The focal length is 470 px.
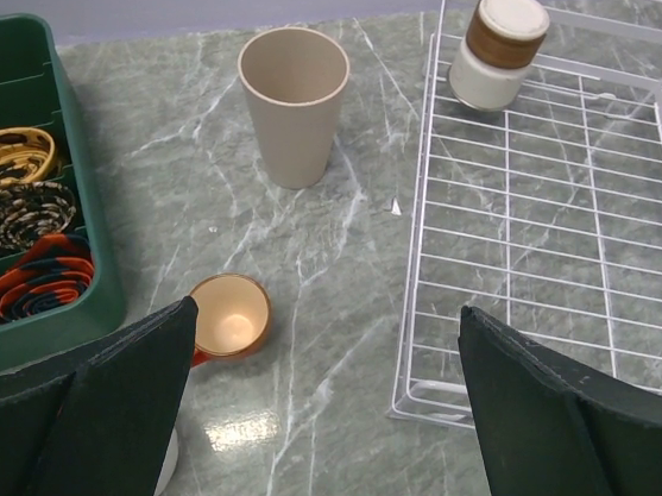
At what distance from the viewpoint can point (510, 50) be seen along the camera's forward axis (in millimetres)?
408

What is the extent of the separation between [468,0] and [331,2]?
184 mm

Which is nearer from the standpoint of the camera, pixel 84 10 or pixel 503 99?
pixel 503 99

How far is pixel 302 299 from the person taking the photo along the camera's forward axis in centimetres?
41.1

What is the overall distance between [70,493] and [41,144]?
0.395 m

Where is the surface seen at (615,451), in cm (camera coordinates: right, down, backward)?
(3.8, 2.8, -6.0)

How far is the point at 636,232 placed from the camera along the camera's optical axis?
0.467 m

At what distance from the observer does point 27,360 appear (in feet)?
1.207

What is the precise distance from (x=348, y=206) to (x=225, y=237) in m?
0.122

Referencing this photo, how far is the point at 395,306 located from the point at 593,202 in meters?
0.250

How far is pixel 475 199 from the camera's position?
474 millimetres

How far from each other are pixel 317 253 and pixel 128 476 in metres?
0.333

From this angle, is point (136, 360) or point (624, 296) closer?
point (136, 360)

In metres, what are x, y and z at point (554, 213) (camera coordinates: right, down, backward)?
(0.230, -0.035, -0.471)

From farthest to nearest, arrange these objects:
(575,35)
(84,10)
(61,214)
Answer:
(575,35)
(84,10)
(61,214)

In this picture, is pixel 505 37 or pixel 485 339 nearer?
pixel 485 339

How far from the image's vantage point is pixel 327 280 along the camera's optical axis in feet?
1.383

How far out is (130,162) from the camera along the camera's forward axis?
468mm

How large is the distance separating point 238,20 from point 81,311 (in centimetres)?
40.4

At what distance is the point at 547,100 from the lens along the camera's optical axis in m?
0.546

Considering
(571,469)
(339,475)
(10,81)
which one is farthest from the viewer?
(10,81)

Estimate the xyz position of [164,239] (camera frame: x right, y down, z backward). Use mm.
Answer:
(-152, -7, -430)

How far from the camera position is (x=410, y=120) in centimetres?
51.8
